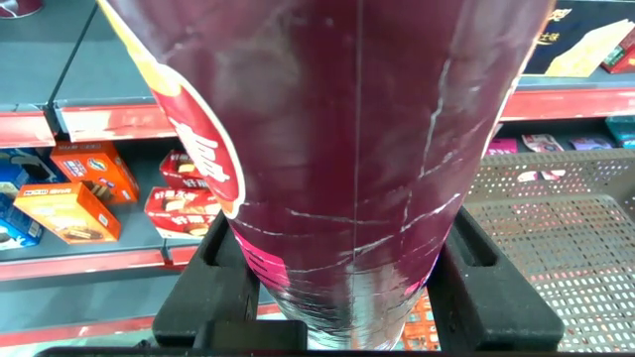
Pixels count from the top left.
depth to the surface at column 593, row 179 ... 19.8 inches
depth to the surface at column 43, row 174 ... 28.2 inches
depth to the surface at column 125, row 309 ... 37.2 inches
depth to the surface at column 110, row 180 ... 26.7 inches
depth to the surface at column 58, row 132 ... 14.8 inches
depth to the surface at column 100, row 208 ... 25.4 inches
